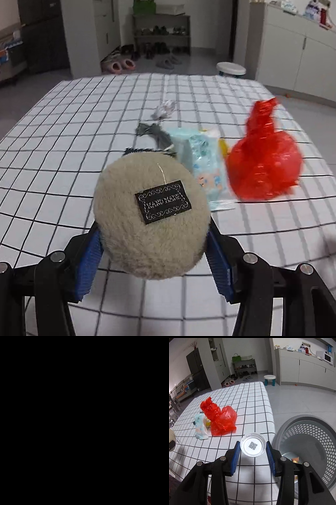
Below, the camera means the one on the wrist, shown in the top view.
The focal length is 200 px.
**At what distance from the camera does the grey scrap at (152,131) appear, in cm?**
34

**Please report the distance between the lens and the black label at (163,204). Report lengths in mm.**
95

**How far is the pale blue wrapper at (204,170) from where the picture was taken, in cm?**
23

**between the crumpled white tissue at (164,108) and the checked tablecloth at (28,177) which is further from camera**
crumpled white tissue

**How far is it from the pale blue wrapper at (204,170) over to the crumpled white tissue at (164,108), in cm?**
19

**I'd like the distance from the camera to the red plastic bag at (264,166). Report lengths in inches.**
9

